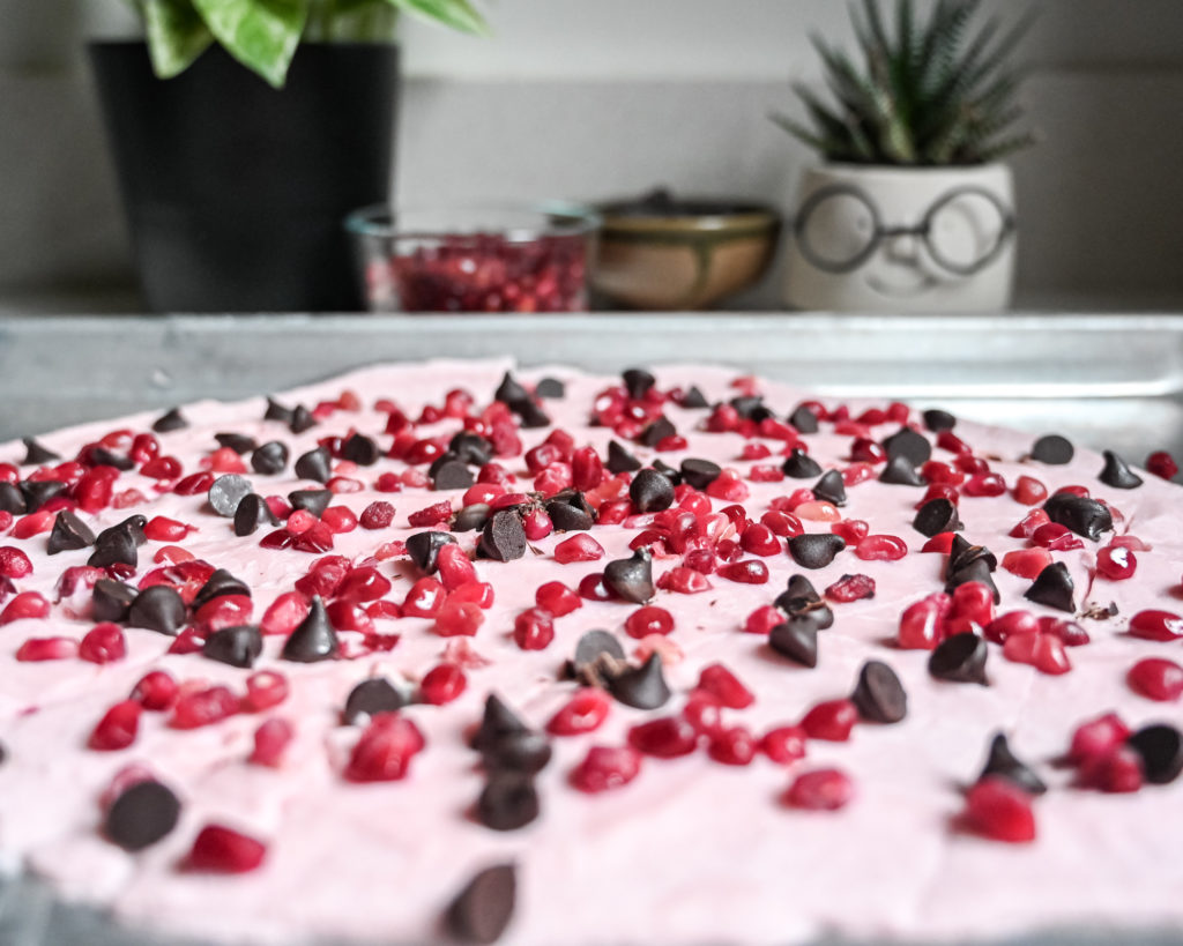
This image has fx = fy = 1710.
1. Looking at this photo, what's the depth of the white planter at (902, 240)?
70.6 cm
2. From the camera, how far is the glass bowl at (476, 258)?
69.1 cm
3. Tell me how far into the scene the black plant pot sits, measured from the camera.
68.4 cm
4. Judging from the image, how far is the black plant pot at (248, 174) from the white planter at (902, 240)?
26.8 cm
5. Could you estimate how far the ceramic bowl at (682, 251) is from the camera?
72.4 cm
